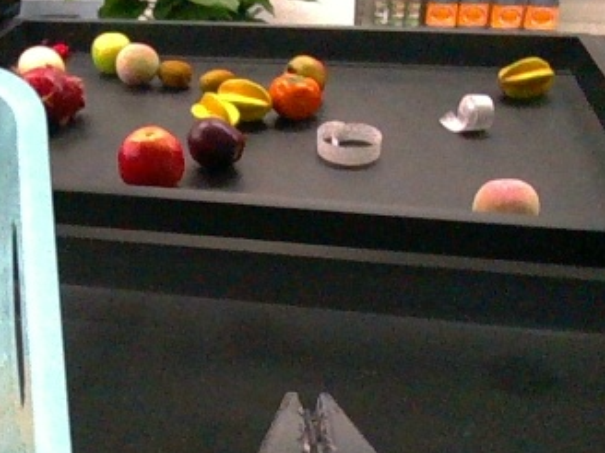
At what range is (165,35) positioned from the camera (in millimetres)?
1519

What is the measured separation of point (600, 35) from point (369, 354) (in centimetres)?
96.6

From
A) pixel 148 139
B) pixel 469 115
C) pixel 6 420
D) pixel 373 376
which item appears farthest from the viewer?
pixel 469 115

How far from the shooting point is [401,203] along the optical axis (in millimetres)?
1024

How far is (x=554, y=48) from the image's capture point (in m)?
1.448

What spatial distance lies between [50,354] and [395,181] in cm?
77.5

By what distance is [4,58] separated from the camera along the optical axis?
1407 mm

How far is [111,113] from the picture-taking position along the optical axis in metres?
1.239

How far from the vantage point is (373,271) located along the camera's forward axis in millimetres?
782

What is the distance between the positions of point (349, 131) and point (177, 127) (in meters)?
0.278

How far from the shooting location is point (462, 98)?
4.383 feet

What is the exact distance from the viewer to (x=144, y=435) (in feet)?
2.117

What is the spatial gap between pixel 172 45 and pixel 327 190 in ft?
2.147

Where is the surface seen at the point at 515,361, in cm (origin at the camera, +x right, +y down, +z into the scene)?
(21.0, 13.5, 75.0)

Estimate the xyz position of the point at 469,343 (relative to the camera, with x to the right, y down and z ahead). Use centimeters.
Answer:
(17.0, 12.1, 77.1)

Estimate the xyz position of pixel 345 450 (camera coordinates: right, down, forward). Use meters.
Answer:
(0.005, 0.026, 0.085)

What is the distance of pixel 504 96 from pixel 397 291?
26.31 inches

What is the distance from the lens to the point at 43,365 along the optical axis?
0.348m

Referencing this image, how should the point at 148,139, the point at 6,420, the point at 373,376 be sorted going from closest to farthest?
the point at 6,420 → the point at 373,376 → the point at 148,139

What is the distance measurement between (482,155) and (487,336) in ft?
1.410

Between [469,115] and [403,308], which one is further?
[469,115]

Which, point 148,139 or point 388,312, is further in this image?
point 148,139
